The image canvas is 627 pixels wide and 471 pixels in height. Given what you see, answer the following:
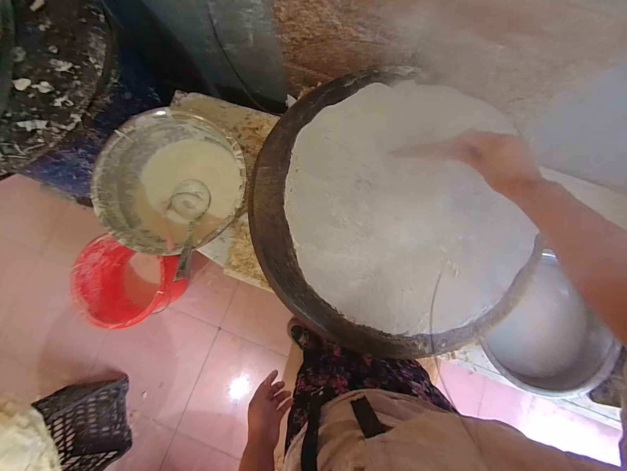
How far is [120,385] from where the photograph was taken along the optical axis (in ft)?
4.210

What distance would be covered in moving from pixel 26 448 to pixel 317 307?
3.282ft

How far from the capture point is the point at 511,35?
492 millimetres

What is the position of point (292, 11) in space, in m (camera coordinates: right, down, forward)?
(-0.048, -0.509, 0.606)

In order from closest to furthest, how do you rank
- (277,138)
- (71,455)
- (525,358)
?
1. (277,138)
2. (525,358)
3. (71,455)

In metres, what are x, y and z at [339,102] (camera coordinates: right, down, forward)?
(0.051, -0.256, 0.514)

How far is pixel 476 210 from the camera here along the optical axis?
0.478 meters

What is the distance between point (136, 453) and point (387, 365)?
131.0 cm

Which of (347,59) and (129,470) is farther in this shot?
(129,470)

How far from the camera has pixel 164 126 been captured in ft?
2.463

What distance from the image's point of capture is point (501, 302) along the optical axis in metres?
0.472

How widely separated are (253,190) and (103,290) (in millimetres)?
1040

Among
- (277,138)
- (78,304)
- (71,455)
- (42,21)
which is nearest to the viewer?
(277,138)

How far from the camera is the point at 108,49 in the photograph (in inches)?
26.10

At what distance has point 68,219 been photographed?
1.346m

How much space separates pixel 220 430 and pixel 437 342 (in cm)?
126.9

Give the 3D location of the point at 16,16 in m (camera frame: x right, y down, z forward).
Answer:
(-0.642, -0.474, 0.577)

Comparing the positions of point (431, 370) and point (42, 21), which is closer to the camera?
point (42, 21)

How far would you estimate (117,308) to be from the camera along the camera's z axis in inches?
45.06

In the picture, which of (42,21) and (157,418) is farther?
(157,418)

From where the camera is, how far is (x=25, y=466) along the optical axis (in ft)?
2.489

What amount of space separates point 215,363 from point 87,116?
1.133 meters

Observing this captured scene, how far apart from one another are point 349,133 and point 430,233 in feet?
0.780
